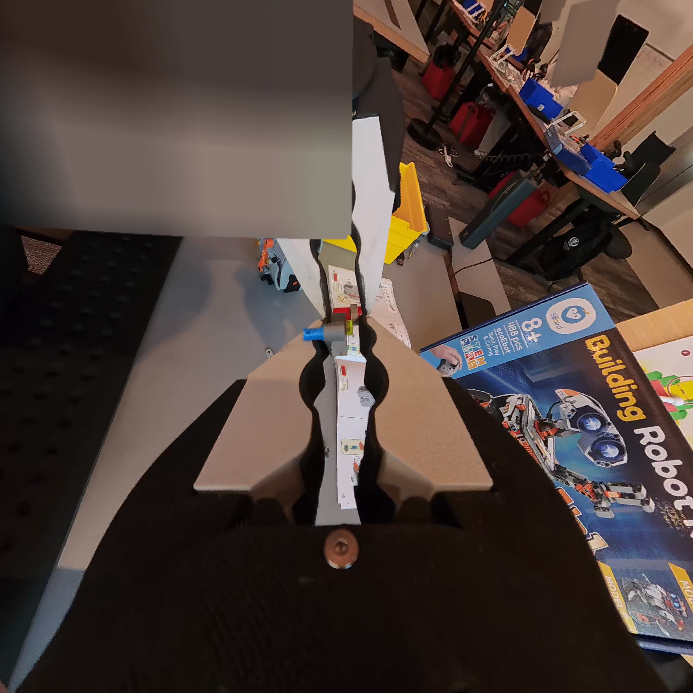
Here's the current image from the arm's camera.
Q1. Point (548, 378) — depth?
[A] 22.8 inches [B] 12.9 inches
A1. B

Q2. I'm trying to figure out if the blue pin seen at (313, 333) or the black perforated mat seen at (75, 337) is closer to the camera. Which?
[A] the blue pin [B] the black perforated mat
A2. A

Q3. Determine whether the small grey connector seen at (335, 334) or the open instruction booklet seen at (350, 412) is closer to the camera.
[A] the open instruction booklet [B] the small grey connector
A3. B

